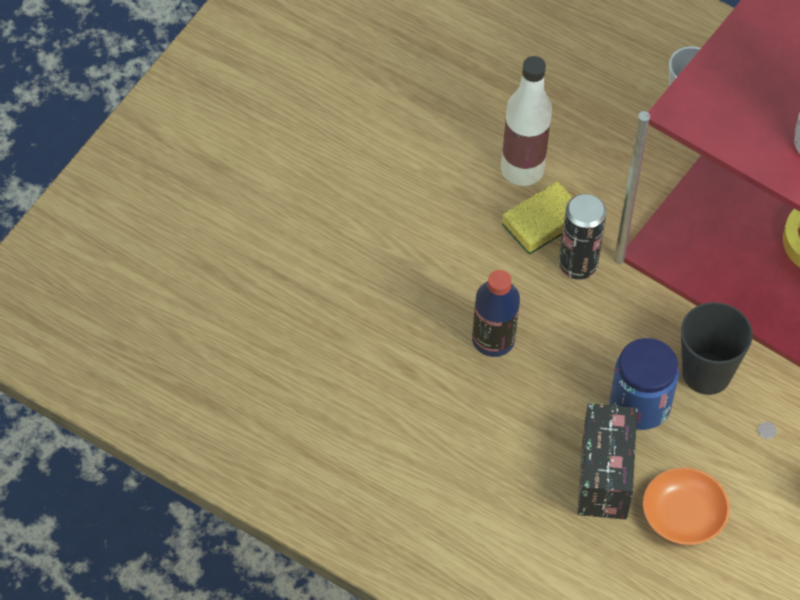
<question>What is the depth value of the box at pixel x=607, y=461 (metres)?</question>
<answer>3.34m</answer>
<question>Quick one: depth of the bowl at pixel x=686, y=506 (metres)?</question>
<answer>3.39m</answer>
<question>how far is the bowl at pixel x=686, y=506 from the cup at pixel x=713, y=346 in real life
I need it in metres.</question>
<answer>0.23m</answer>
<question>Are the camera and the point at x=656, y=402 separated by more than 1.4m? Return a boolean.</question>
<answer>true</answer>
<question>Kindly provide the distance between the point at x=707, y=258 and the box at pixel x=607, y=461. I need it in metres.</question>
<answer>0.39m</answer>
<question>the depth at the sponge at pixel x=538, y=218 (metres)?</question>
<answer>3.59m</answer>
